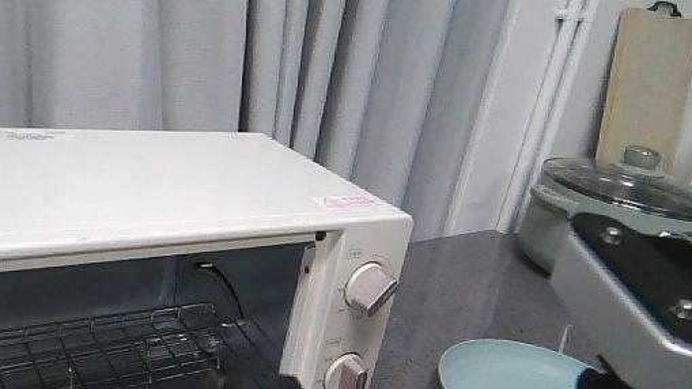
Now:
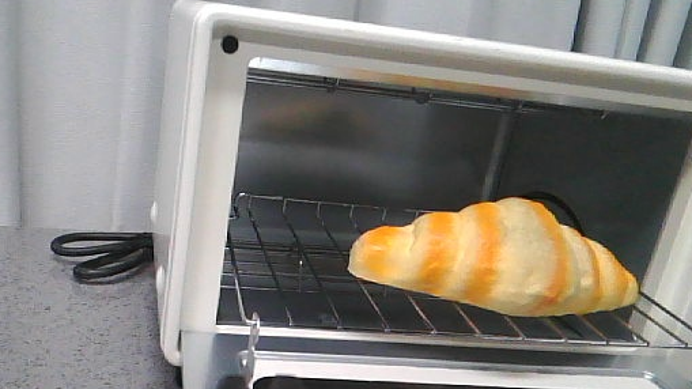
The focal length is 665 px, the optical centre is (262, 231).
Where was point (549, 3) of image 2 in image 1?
[217, 53]
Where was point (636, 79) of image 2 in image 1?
[247, 234]
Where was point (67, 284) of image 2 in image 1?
out of view
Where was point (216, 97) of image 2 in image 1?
out of view
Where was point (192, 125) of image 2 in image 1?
out of view
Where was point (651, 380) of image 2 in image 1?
out of view
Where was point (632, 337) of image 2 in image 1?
out of view
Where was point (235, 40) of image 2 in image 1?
out of view
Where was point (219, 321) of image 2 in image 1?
out of view
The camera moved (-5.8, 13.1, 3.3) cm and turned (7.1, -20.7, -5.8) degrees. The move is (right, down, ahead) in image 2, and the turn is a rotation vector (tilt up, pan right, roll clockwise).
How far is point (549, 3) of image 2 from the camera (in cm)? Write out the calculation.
Same point in image 1: (217, 53)
Lens distortion: small
Corrected for the turn = (217, 53) rotated by (-7.1, 20.7, 5.8) degrees = (476, 142)
Disparity in y = 142 − 3 = 139 px
Pixels from centre = 142 − 231 = -89 px
Depth = (focal length × move down − pixels from centre × move ahead) ÷ disparity = (665 × 13.1 − (-89) × 3.3) ÷ 139 = (8711.5 − (-293.7)) ÷ 139 = 9005.2 ÷ 139 = 64.8 cm
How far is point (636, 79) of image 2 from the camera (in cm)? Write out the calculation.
Same point in image 1: (247, 234)
Lens distortion: small
Corrected for the turn = (247, 234) rotated by (-7.1, 20.7, 5.8) degrees = (492, 332)
Disparity in y = 332 − 79 = 253 px
Pixels from centre = 332 − 231 = 101 px
Depth = (focal length × move down − pixels from centre × move ahead) ÷ disparity = (665 × 13.1 − 101 × 3.3) ÷ 253 = (8711.5 − 333.3) ÷ 253 = 8378.2 ÷ 253 = 33.1 cm
